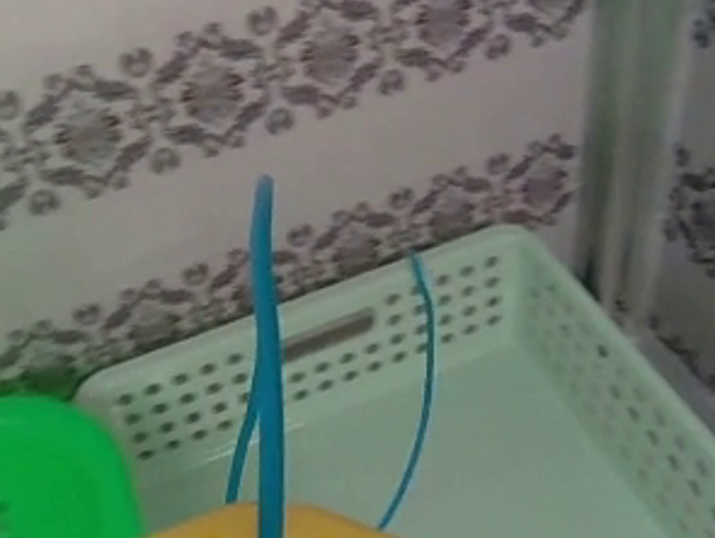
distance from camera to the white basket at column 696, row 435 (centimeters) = 42.8
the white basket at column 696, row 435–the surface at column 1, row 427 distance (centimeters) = 31.2
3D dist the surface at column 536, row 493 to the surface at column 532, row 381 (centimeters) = 7.0
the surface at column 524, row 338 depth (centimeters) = 55.7
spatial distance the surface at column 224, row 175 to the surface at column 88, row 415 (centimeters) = 13.1
